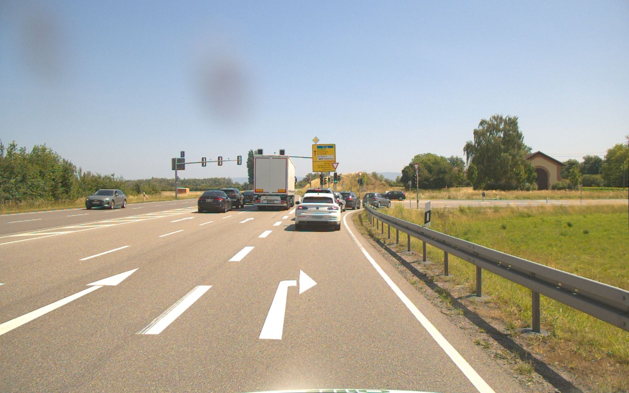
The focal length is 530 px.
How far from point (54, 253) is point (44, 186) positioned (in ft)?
106

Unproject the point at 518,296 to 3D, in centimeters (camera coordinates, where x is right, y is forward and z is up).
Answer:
(294, 782, -145)

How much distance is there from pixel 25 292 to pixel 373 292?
5260mm

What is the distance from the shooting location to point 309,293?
7.94 m

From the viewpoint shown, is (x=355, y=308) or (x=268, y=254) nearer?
(x=355, y=308)

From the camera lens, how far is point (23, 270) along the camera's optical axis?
1010 cm

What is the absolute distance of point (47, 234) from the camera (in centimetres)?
1804

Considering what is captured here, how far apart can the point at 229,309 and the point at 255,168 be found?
3277 centimetres

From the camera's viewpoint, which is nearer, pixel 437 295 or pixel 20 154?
pixel 437 295

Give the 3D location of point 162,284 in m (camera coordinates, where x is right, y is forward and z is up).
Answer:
(-2.59, 8.73, -1.43)

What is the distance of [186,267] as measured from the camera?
34.8 ft

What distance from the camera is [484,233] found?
3940cm

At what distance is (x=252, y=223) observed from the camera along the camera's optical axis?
24.7 meters

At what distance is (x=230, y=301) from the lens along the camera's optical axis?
737 centimetres

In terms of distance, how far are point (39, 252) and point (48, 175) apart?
33469 mm

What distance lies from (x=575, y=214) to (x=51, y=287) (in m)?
58.0

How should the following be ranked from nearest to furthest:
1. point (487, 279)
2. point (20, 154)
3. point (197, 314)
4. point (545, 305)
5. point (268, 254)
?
point (197, 314) < point (545, 305) < point (487, 279) < point (268, 254) < point (20, 154)

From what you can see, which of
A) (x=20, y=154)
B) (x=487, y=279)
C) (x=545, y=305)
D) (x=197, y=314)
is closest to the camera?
(x=197, y=314)

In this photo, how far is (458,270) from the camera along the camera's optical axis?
9930mm

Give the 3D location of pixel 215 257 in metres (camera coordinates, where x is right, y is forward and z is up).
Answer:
(-2.38, 12.05, -1.40)

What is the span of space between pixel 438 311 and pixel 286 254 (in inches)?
253

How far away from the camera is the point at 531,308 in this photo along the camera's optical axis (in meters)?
6.52
